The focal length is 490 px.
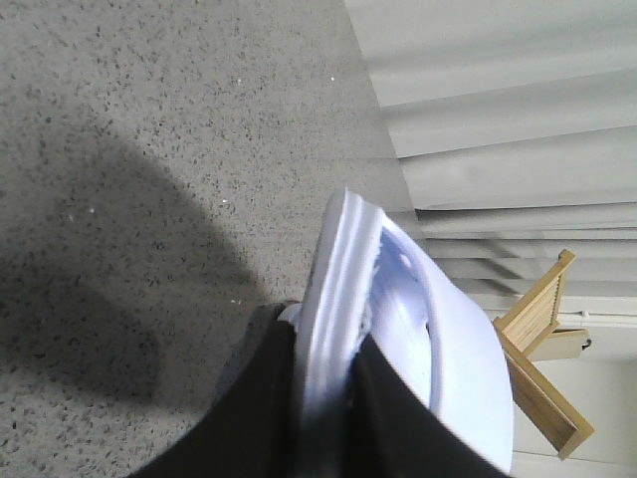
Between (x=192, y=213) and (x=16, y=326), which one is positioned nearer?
(x=16, y=326)

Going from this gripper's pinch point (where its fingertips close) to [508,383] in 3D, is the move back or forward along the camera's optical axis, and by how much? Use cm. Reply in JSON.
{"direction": "forward", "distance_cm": 3.7}

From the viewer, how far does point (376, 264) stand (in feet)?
0.519

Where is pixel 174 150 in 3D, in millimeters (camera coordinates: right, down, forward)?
(-74, -35, 253)

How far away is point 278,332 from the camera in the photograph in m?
0.106

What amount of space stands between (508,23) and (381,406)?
566 mm

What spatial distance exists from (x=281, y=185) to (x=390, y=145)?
39.3 cm

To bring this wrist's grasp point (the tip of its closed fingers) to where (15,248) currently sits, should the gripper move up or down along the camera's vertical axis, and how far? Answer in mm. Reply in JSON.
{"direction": "up", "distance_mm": 23}

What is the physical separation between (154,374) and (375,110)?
495mm

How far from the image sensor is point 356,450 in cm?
8.6

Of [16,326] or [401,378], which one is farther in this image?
[16,326]

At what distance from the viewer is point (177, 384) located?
25.2cm

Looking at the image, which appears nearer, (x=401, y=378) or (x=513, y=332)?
(x=401, y=378)

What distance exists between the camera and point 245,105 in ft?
1.057

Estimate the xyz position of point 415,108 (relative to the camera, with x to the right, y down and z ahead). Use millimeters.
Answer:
(138, -159, 702)

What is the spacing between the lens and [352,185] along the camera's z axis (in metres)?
0.550

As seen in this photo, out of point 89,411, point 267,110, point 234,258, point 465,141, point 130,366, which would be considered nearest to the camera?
point 89,411

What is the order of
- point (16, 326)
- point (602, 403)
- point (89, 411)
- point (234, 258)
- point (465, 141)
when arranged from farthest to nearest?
point (602, 403) → point (465, 141) → point (234, 258) → point (89, 411) → point (16, 326)

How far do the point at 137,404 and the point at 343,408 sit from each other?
16.6 centimetres

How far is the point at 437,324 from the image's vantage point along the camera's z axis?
0.132 metres

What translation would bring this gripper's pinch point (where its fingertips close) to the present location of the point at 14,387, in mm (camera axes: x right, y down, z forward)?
(-104, 25, 53)

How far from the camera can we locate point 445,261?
1169 mm

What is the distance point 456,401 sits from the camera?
0.130m

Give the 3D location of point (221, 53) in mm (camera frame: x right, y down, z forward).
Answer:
(-59, -100, 296)

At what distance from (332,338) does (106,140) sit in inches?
6.25

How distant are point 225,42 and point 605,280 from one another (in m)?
1.127

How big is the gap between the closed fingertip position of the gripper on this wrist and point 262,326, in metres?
0.230
